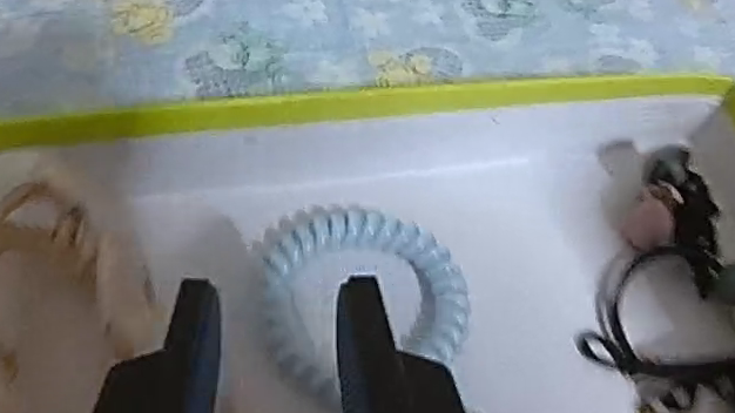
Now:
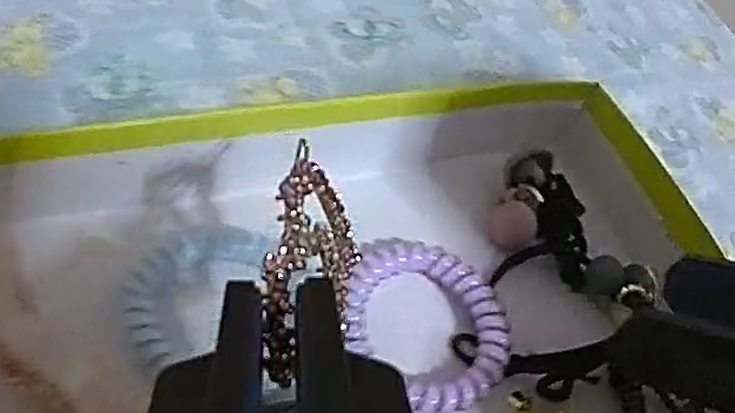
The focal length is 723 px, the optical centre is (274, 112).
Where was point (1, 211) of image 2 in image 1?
[120, 188]
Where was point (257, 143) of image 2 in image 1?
[392, 125]
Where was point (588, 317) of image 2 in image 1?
[716, 326]
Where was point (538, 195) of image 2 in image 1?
[676, 195]
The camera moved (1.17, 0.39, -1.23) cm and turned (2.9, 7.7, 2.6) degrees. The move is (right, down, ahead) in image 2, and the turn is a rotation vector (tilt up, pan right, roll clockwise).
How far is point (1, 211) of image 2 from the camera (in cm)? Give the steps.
In image 1: (120, 188)
Lens distortion: too large to triangulate
Depth ≈ 19.1 cm
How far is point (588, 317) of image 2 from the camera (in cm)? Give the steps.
In image 1: (716, 326)
Lens distortion: too large to triangulate
Depth ≈ 21.2 cm
